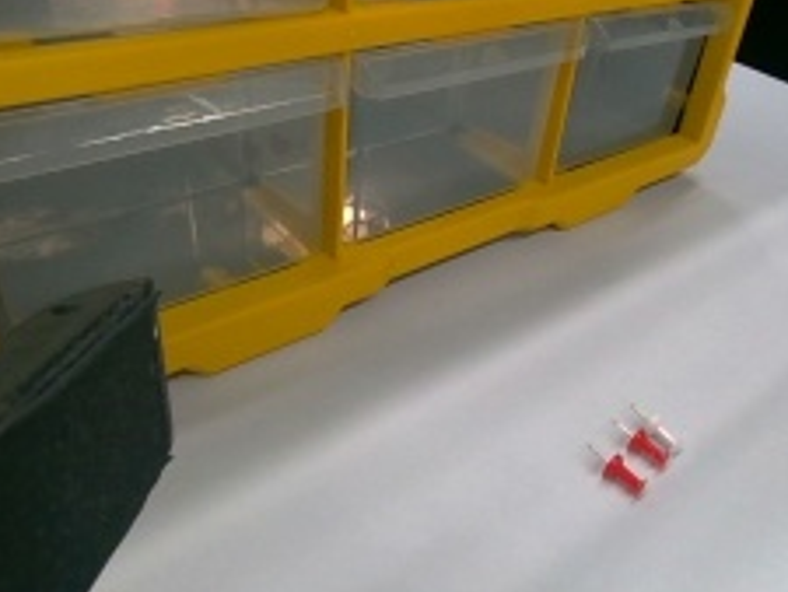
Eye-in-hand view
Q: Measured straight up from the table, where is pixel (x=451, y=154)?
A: Approx. 5.3 cm
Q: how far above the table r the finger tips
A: Approx. 12.7 cm
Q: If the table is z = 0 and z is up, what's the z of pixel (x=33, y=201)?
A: Approx. 7.7 cm
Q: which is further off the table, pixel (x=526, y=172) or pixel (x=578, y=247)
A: Pixel (x=526, y=172)
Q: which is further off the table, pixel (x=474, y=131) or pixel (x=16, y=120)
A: Pixel (x=16, y=120)
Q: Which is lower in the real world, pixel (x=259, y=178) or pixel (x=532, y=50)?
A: Pixel (x=259, y=178)
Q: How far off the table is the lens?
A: Approx. 19.5 cm
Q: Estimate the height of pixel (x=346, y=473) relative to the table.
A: Approx. 0.0 cm
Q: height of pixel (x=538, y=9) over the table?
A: Approx. 11.3 cm
